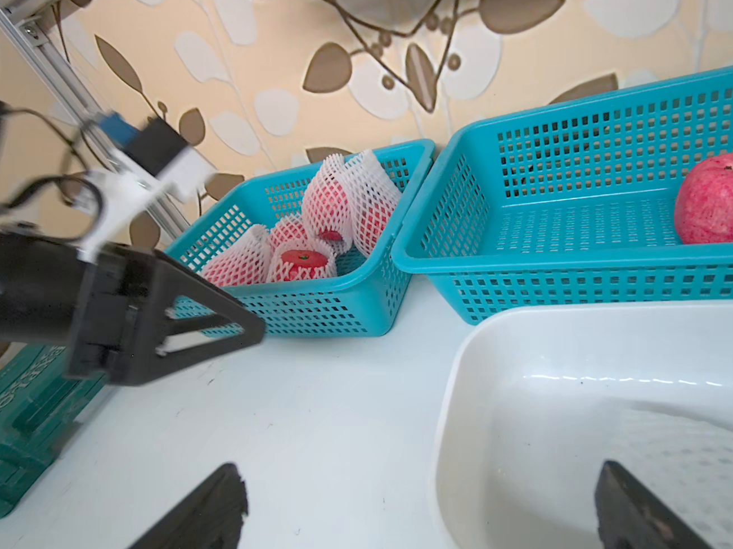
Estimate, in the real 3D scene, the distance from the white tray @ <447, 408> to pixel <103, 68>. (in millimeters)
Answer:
749 mm.
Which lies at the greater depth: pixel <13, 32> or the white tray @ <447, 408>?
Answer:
Pixel <13, 32>.
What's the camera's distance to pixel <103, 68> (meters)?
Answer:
0.666 m.
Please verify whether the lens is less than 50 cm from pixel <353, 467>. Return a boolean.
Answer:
True
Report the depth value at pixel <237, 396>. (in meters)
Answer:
0.429 m.
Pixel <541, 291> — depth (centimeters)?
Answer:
27.5 cm.
